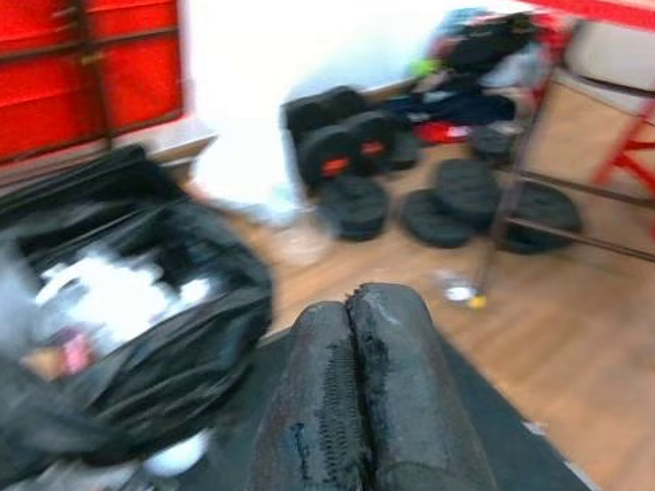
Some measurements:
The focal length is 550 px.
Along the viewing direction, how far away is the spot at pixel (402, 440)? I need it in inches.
Approximately 2.6 inches.
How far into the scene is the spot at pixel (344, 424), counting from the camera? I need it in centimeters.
Approximately 6.9 centimeters.
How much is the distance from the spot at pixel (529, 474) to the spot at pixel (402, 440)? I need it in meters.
Approximately 1.009 meters.
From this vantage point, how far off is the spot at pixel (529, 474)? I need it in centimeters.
Approximately 94.5 centimeters.
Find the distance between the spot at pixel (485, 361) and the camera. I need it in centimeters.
Approximately 111.7 centimeters.
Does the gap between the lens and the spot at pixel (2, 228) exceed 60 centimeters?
Yes.
